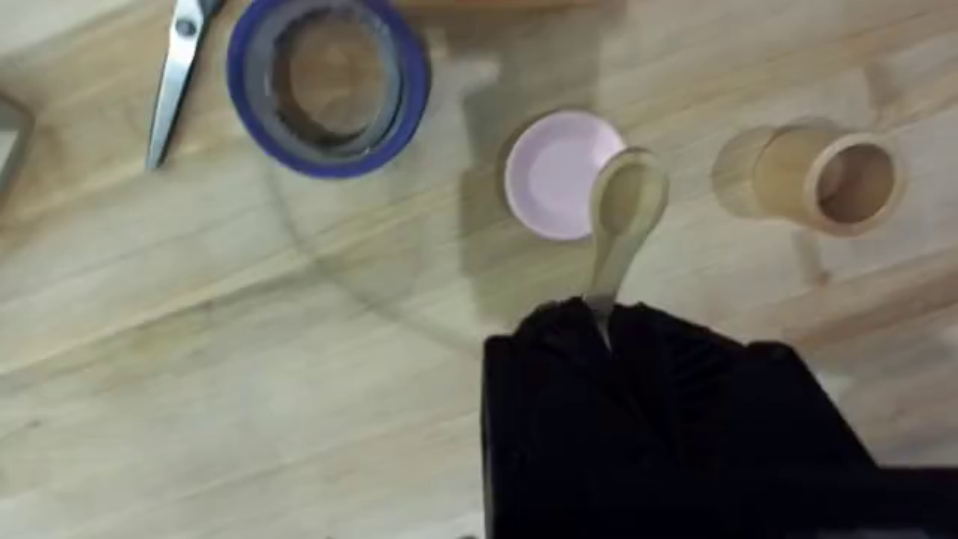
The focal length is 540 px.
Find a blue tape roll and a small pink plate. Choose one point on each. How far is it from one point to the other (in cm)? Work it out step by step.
Blue tape roll: at (354, 165), depth ≈ 28.2 cm
Small pink plate: at (563, 150), depth ≈ 34.5 cm
Offset in the image plane ≈ 12.1 cm
Depth offset = 34.5 - 28.2 = 6.3 cm
Distance = √(offset in the image plane² + depth offset²) = √(12.1² + 6.3²) = 13.6 cm
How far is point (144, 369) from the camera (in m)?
0.393
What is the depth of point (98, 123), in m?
0.345
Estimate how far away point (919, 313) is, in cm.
38.6
